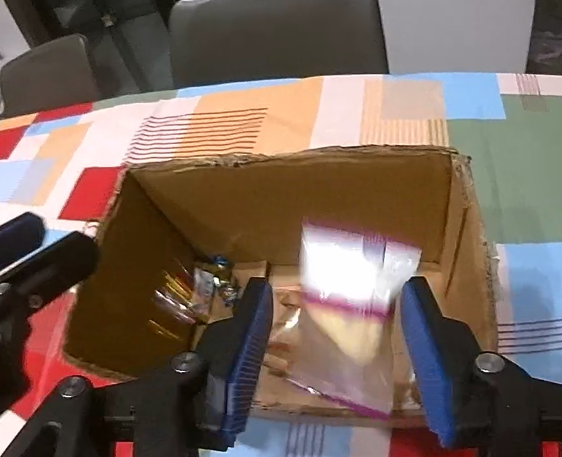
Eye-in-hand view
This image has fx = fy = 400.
Farther one, point [495, 324] or point [428, 54]? -> point [428, 54]
what is distance of point [283, 286] to the camera
I need it in cm. Leave out the unit. -> 35.3
Is point [135, 85] further away from the camera than point [341, 370]? Yes or no? -> yes
Next, the distance between point [503, 189] and point [341, 370]. I need it in cm. Leave out the unit. -> 31.7
Which of point [503, 189] and point [8, 180] is the camera farther from? -> point [8, 180]
Not the pixel distance, the real one: how far is point [495, 324] from point [135, 85]? I need it in cm. Leave out the unit. -> 195.5
What is the direct line distance between point [428, 54] and point [283, 286]? I need it in cm. Leave out the unit. -> 120.7
